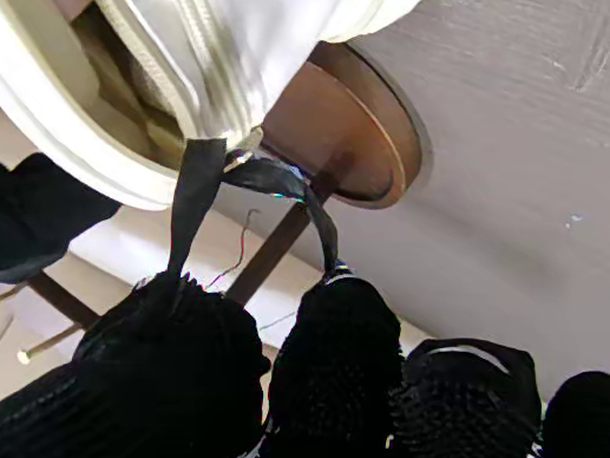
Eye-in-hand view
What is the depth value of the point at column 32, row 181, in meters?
0.221 meters
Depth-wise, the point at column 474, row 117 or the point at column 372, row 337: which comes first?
The point at column 372, row 337
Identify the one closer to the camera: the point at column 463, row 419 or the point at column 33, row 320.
The point at column 463, row 419
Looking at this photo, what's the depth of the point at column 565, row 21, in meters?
0.206 meters
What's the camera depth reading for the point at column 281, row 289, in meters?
0.559 meters
